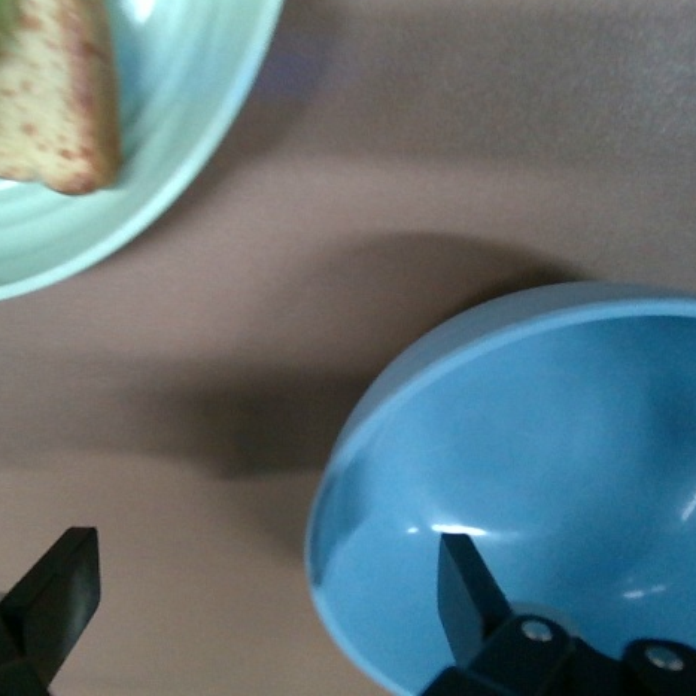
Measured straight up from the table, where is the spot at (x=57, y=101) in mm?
28 millimeters
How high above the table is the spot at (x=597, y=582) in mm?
27 millimeters
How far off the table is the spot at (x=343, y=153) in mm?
0 millimeters
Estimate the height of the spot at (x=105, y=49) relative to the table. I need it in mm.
19 millimeters
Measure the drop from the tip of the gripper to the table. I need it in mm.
38 millimeters
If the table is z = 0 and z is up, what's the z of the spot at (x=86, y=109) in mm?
27 millimeters
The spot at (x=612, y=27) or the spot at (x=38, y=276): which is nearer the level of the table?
The spot at (x=612, y=27)
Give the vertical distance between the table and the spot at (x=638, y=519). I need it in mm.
20 millimeters
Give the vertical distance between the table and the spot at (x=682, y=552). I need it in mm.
30 millimeters
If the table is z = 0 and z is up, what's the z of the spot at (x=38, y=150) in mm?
28 millimeters
